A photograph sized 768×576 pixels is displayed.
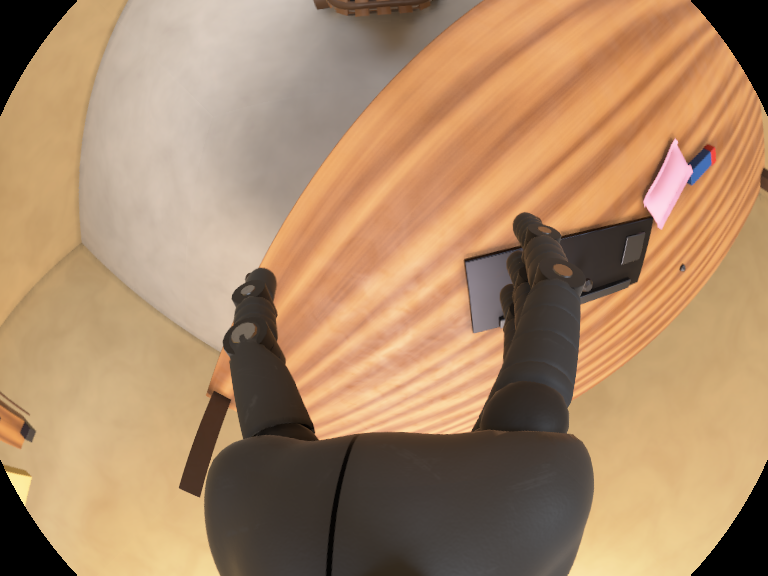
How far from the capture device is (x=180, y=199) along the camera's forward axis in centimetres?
97.0

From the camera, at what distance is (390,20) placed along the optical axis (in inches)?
21.97

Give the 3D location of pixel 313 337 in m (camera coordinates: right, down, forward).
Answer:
(-0.110, 0.077, 0.379)

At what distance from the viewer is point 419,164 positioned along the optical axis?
0.746ft

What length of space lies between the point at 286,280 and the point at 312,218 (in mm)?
97

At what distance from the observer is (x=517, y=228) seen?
110mm

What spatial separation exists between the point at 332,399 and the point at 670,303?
2.825 ft

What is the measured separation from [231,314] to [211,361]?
0.56 m

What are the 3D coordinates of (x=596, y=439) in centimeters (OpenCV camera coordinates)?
(134.2, 95.7, 99.0)

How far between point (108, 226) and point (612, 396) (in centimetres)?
365.4

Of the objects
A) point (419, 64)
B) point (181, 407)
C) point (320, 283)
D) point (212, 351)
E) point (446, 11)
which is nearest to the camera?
point (419, 64)

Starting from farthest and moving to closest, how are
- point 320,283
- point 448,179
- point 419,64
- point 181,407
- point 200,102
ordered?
point 181,407
point 200,102
point 320,283
point 448,179
point 419,64

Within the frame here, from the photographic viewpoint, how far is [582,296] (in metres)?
0.30

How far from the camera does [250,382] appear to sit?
69 mm

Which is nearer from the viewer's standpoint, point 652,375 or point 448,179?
point 448,179

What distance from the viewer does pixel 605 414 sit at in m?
1.03

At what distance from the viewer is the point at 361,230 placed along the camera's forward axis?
272 millimetres

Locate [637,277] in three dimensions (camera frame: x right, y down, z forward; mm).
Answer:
(447, -19, 286)

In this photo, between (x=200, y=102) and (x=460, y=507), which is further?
(x=200, y=102)

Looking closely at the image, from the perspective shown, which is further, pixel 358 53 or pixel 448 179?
pixel 358 53

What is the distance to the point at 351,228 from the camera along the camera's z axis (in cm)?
27.1

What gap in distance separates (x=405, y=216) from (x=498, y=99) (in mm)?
160

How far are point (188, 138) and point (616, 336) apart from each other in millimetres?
1696
